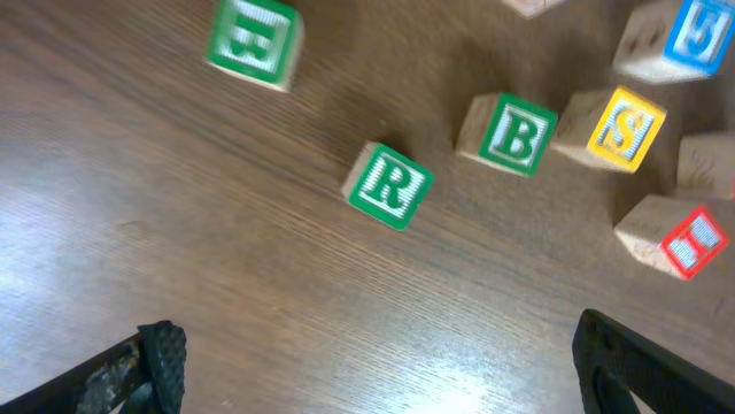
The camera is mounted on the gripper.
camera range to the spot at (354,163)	19.1 cm.
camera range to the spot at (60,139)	17.1 cm.
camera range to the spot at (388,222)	16.8 cm.
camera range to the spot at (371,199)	16.5 cm.
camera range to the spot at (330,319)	20.7 cm.
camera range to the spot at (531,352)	22.9 cm.
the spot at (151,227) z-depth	18.5 cm.
